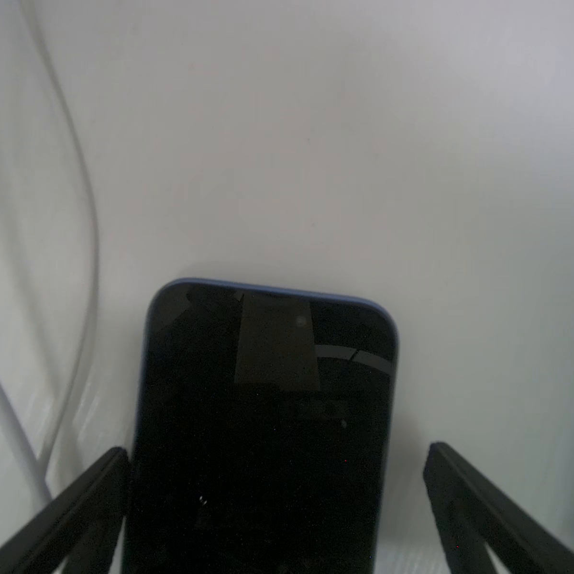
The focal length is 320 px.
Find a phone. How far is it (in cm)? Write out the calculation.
Pixel: (268, 381)
Edge pixels: (137, 422), (385, 450)
Size in pixels = √((385 - 137)² + (450 - 422)²) = 250 px
Physical size ≈ 7.2 cm
Distance = focal length · physical size / size in pixels = 320 · 7.2 / 250 = 9.2 cm
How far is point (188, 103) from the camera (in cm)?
10.3
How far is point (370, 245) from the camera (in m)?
0.103
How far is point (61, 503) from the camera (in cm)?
7.0
